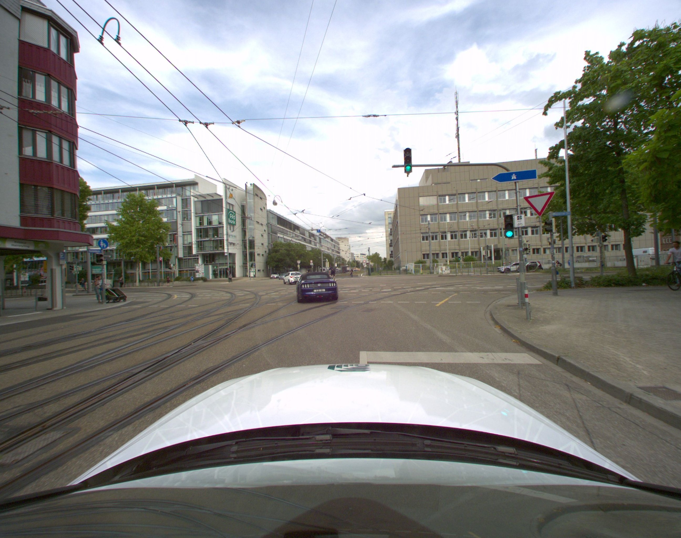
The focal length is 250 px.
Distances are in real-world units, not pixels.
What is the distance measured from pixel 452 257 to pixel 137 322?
6537 cm

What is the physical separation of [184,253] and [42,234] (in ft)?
208

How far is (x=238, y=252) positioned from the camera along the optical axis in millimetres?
68181

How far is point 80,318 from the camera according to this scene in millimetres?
9431

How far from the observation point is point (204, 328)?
6.70 meters

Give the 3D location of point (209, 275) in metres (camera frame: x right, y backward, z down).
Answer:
(-35.43, -66.36, 2.04)

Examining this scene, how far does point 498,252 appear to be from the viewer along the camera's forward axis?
62.4 m

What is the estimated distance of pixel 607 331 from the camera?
4.97m

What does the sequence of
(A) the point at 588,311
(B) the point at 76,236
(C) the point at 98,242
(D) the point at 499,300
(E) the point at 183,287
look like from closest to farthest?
1. (A) the point at 588,311
2. (D) the point at 499,300
3. (B) the point at 76,236
4. (C) the point at 98,242
5. (E) the point at 183,287

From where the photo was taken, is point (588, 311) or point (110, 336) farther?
point (588, 311)

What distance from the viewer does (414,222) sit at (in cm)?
6509

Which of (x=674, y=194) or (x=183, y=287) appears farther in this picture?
(x=183, y=287)

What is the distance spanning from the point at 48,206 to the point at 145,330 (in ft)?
46.0

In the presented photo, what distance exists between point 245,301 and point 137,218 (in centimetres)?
4129

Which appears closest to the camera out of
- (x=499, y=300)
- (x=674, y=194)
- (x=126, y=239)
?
(x=674, y=194)

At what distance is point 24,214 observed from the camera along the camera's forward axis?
38.8 ft

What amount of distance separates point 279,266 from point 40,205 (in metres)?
61.4

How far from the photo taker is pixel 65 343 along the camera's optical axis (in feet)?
18.9

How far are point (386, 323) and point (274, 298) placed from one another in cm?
886

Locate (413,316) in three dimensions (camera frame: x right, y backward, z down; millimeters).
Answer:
(2056, -7656, 1455)

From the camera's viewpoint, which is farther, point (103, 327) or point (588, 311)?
point (103, 327)

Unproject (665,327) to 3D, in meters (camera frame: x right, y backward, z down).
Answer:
(6.08, -4.84, 1.13)

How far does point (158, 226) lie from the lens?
4203 cm
